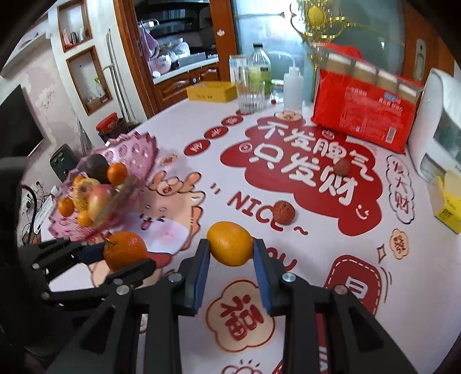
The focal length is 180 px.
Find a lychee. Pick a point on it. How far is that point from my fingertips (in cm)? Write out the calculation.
Where the fingertips would meet: at (232, 246), depth ≈ 12.9 cm
Lychee: at (284, 212), depth ≈ 22.4 cm
Forward = object depth - fingertip depth = 22.4 - 12.9 = 9.5 cm
Right of the fingertips ≈ 6.8 cm
Down from the fingertips ≈ -1.8 cm
Straight-line distance = √(forward² + right² + down²) = √(9.5² + 6.8² + (-1.8)²) = 11.8 cm
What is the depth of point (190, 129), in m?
0.435
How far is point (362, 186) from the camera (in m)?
0.262
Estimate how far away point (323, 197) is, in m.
0.259
